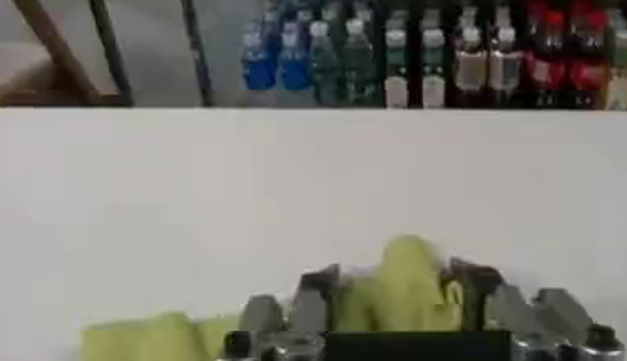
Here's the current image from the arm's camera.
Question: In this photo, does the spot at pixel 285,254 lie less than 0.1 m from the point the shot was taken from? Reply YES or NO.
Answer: NO

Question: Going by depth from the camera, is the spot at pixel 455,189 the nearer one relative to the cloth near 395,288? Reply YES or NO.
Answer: NO

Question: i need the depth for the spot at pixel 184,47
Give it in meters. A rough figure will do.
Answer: The depth is 1.86 m.

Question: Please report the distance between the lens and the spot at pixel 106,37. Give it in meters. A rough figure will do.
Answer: It's about 1.87 m away.

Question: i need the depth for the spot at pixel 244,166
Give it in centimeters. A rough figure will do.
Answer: Maybe 32 cm.

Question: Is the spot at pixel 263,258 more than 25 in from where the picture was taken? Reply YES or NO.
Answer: NO

